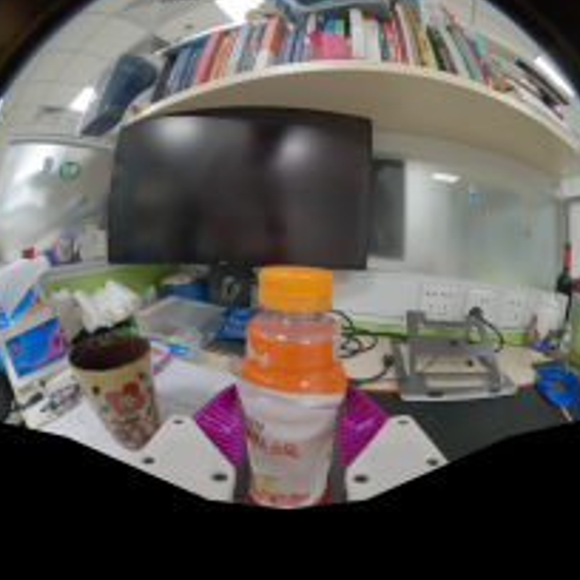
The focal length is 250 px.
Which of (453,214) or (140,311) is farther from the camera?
(453,214)

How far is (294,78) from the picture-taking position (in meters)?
0.286

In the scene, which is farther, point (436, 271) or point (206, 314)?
point (436, 271)

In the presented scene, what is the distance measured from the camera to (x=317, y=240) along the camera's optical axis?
466 mm

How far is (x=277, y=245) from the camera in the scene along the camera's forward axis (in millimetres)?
467

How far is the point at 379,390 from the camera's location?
1.076 ft

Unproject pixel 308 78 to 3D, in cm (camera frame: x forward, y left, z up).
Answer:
(28.3, -3.0, 33.5)

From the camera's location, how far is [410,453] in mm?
66

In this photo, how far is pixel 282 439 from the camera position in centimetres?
10.3

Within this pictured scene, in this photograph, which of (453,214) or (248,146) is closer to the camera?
(248,146)

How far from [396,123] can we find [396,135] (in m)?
0.054

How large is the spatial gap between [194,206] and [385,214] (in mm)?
407

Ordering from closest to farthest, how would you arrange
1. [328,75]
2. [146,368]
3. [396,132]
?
1. [146,368]
2. [328,75]
3. [396,132]

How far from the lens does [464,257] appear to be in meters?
0.474

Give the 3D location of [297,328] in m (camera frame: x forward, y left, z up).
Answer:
(0.104, -0.003, -0.016)

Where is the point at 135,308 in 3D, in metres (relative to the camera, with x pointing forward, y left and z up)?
(0.423, 0.307, -0.039)

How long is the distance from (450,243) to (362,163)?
10.78 inches

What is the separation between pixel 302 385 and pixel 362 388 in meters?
0.283

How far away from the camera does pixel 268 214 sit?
45.1 centimetres

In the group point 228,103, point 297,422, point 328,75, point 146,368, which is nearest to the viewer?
point 297,422

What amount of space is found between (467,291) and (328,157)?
16.54 inches

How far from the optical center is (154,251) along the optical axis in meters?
0.454

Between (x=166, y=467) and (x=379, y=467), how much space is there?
0.233ft
